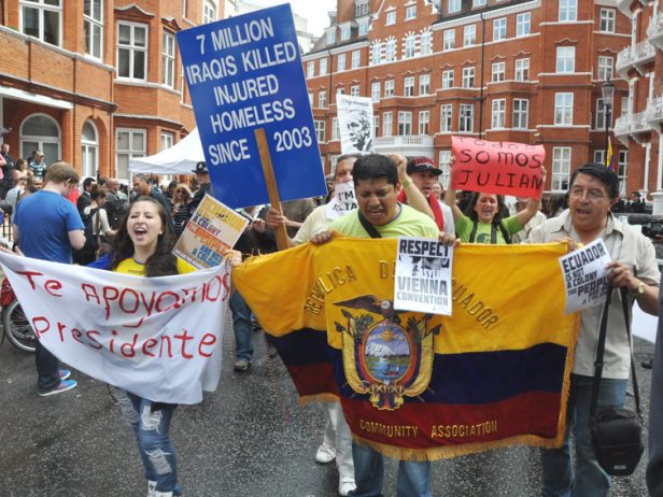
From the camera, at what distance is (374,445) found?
3378 millimetres

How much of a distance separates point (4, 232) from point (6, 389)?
30.9 ft

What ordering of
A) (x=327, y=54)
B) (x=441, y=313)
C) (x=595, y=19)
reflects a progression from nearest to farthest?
(x=441, y=313) → (x=595, y=19) → (x=327, y=54)

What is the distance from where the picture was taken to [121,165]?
85.0 feet

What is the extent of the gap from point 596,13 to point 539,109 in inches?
309

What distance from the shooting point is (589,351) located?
337 centimetres

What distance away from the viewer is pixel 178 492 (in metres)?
3.76

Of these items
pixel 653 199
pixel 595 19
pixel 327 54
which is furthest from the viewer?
pixel 327 54

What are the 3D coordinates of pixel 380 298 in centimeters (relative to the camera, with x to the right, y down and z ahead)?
(26, 26, 336)

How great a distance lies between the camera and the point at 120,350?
398 cm

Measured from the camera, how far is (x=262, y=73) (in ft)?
14.0

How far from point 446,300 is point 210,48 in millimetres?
2464

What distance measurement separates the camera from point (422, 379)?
10.8ft

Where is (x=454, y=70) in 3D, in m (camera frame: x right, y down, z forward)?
(10.54, -15.23, 54.20)

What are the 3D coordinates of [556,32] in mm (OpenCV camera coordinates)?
(16951, -16221, 47432)

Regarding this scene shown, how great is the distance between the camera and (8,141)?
63.7 ft

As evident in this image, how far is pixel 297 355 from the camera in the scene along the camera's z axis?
388 cm

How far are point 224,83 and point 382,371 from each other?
2279 millimetres

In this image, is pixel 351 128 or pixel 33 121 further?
pixel 33 121

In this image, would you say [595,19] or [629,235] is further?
[595,19]

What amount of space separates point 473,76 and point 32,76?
136 feet

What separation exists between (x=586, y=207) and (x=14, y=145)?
1983 cm

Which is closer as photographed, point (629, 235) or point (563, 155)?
point (629, 235)
